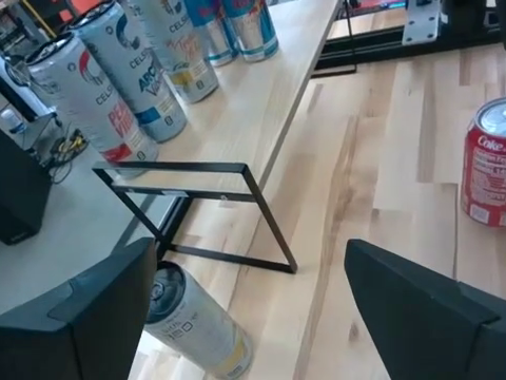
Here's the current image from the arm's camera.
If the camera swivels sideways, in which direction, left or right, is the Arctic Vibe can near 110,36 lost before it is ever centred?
right

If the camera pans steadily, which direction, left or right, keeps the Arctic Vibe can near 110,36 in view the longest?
left

